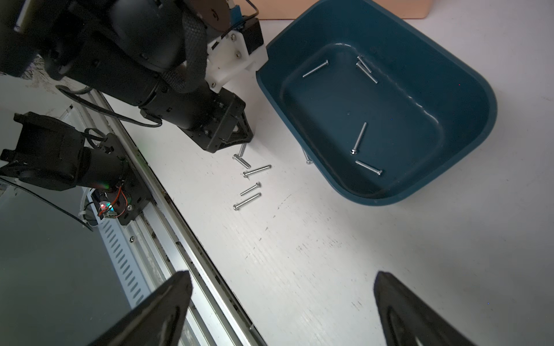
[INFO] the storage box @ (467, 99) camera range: 19.2 cm
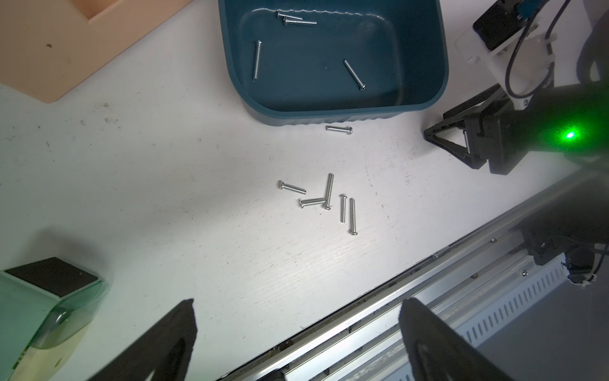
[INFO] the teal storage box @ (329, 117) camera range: 21.4 cm
